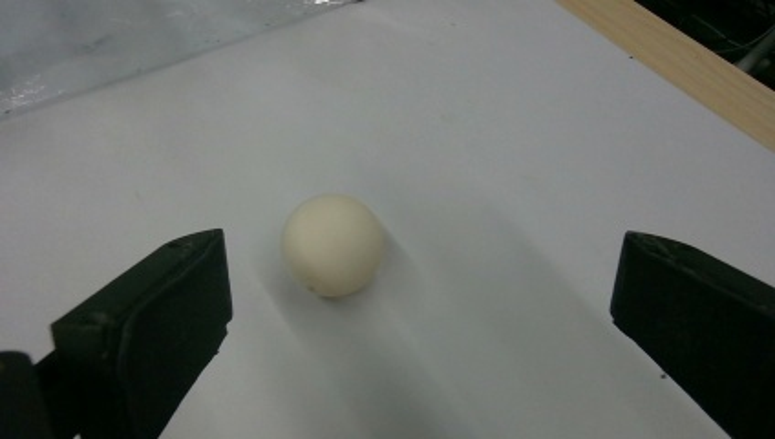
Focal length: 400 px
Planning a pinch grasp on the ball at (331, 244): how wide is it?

3.8 cm

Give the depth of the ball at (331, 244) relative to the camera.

13.9 cm

